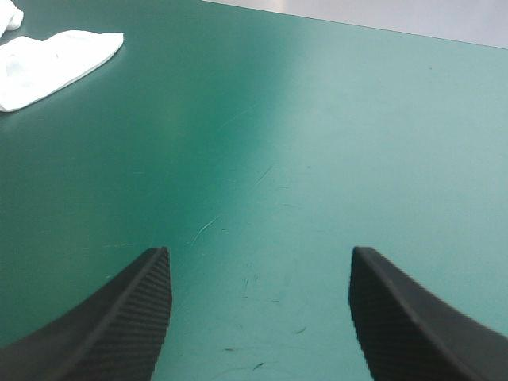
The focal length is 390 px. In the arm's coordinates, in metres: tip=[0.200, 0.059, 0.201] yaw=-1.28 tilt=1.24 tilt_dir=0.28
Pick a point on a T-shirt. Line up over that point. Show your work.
T-shirt: pixel (48, 59)
Where the gripper would land: below the image
Offset right in the image ~ -0.238 m
Offset up in the image ~ 0.358 m
Image right, in the arm's axes = (cos(yaw), sin(yaw)) = (cos(-1.28), sin(-1.28)) = (0.287, -0.958)
Image up, in the arm's axes = (-sin(yaw), cos(yaw)) = (0.958, 0.287)
Move = offset right * image right + offset up * image up = -0.238 * (0.287, -0.958) + 0.358 * (0.958, 0.287) = (0.275, 0.331) m
Goal = tip + move = (0.200, 0.059) + (0.275, 0.331) = (0.475, 0.390) m
Length of the move = sqrt(0.275**2 + 0.331**2) = 0.430 m
Lined up before moving (within 0.02 m)? 0.430 >= 0.02, so no
